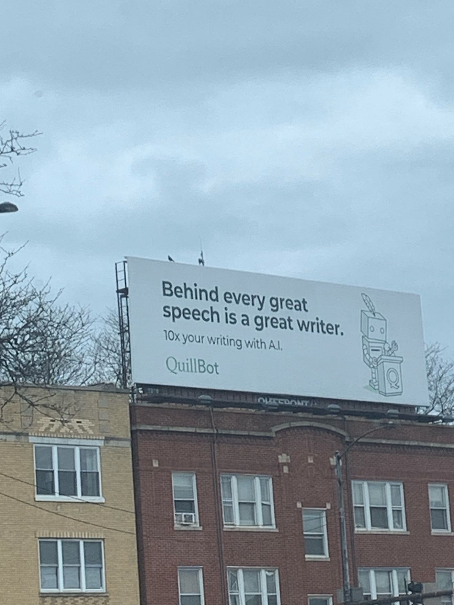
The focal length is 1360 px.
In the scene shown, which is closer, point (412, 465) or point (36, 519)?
point (36, 519)

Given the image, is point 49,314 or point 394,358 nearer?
point 49,314

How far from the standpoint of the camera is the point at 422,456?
5003 centimetres

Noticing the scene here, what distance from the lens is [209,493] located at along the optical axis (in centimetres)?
4435

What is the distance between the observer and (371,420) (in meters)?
49.3

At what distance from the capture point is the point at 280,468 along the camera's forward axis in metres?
46.3

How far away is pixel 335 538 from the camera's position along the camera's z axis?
153 ft

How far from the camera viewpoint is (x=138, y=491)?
4290cm

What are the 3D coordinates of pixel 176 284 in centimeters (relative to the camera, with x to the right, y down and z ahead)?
(-173, -62, 4686)

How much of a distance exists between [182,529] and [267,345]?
320 inches

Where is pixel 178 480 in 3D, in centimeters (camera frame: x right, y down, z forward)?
(-158, 579, 4405)

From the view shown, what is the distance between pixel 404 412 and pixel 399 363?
6.36 ft

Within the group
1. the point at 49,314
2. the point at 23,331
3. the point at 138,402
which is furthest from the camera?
the point at 138,402

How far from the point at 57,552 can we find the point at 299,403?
11.5 m

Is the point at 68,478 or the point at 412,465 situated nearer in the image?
the point at 68,478

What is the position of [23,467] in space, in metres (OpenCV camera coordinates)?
(-6.08, 4.93, 40.62)

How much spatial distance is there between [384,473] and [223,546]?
769 centimetres

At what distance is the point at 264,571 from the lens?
44907 millimetres

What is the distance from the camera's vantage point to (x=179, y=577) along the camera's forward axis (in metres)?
43.1

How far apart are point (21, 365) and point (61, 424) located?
18.8 m

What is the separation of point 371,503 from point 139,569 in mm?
9864

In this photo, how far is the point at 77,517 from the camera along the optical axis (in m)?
41.4

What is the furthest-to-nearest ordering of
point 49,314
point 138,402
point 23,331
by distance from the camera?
point 138,402
point 49,314
point 23,331
